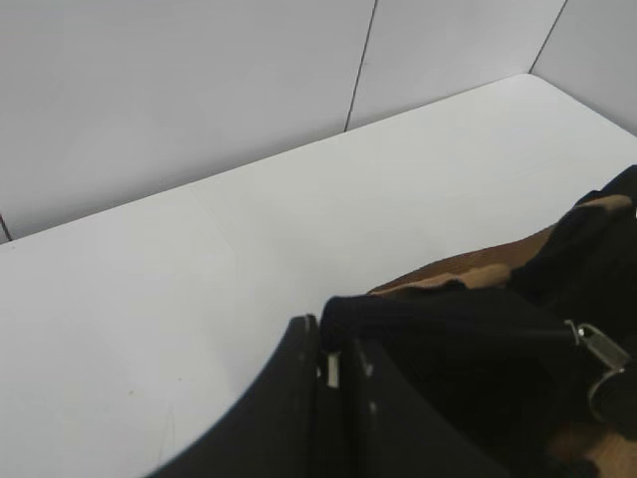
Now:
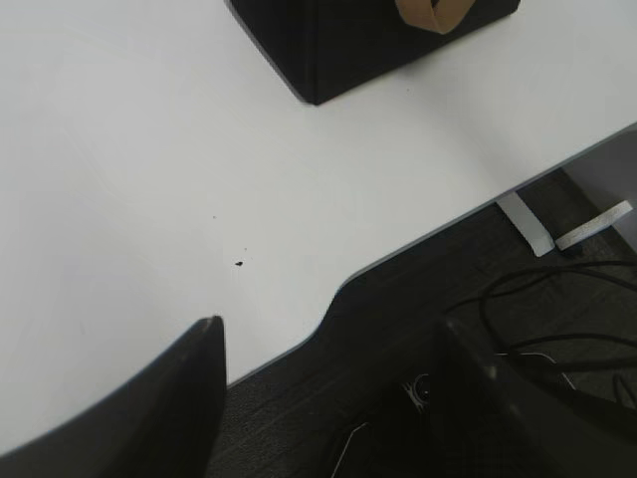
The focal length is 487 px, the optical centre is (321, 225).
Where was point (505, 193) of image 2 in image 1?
out of view
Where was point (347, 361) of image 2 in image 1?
out of view
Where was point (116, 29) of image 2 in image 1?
out of view
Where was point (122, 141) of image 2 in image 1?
out of view
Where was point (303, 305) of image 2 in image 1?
out of view
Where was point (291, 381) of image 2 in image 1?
out of view
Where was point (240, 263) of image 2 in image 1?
out of view
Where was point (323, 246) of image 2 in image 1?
out of view
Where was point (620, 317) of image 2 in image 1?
out of view
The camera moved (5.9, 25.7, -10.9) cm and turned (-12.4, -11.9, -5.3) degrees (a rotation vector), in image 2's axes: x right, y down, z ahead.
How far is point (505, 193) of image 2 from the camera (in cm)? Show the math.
Same point in image 1: out of view, so can't triangulate
Estimated depth ≈ 41.6 cm
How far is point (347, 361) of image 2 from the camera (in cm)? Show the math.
Same point in image 1: out of view, so can't triangulate
Estimated depth ≈ 110.3 cm
